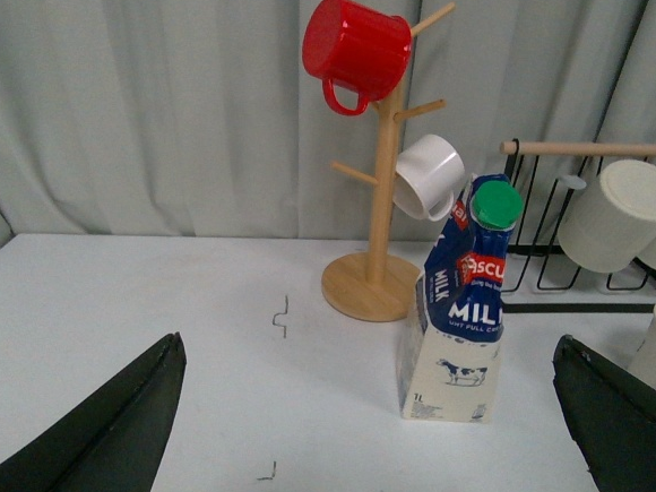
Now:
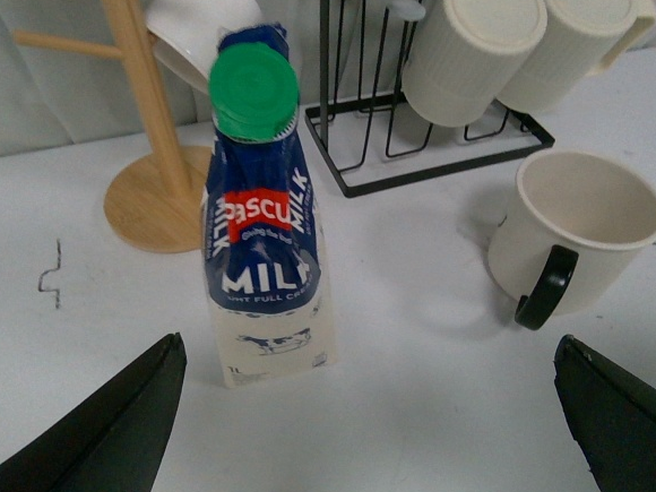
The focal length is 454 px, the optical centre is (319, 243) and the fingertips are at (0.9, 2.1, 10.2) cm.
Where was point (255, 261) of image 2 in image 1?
[473, 300]
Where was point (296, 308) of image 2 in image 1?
[488, 342]
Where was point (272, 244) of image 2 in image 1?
[486, 292]
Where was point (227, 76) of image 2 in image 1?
[487, 193]
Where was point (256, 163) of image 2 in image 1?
[490, 241]
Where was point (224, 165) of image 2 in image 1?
[473, 238]
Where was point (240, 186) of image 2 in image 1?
[478, 252]
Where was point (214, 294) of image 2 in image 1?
[436, 321]
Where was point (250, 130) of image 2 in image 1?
[495, 221]
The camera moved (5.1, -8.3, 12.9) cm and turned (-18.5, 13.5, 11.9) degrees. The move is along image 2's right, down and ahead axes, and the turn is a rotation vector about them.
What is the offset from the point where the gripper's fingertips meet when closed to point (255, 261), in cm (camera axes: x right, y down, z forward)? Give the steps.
In image 1: (473, 300)
Lens distortion: small
Corrected for the turn = (473, 300) rotated by (18.5, -13.5, -11.9) degrees = (355, 132)
Shift in y = 132 - 261 = -129 px
Pixels from centre = 132 - 243 = -111 px
Depth = (focal length × move down - pixels from centre × move ahead) / shift = (454 × (-8.3) - (-111) × 12.9) / (-129) = (-3768.2 - (-1431.9)) / (-129) = -2336.3 / (-129) = 18.1 cm
Right of the camera = (x - centre x) × depth / focal length = (255 - 319) × 18.1 / 454 = -2.6 cm
Down from the camera = (y - centre y) × depth / focal length = (261 - 243) × 18.1 / 454 = 0.7 cm
Offset = (right, down, depth) - fingertips = (-2.6, 0.7, 18.1) - (0.9, 2.1, 10.2) = (-3.5, -1.4, 7.9) cm
Between the fingers? no
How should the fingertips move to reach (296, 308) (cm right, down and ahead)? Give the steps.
In image 1: (488, 342)
Lens distortion: small
Corrected for the turn = (488, 342) rotated by (18.5, -13.5, -11.9) degrees = (374, 169)
Shift in y = 169 - 308 = -139 px
Pixels from centre = 169 - 243 = -74 px
Depth = (focal length × move down - pixels from centre × move ahead) / shift = (454 × (-8.3) - (-74) × 12.9) / (-139) = (-3768.2 - (-954.6)) / (-139) = -2813.6 / (-139) = 20.2 cm
Right of the camera = (x - centre x) × depth / focal length = (296 - 319) × 20.2 / 454 = -1.0 cm
Down from the camera = (y - centre y) × depth / focal length = (308 - 243) × 20.2 / 454 = 2.9 cm
Offset = (right, down, depth) - fingertips = (-1.0, 2.9, 20.2) - (0.9, 2.1, 10.2) = (-1.9, 0.8, 10.0) cm
Between the fingers? no
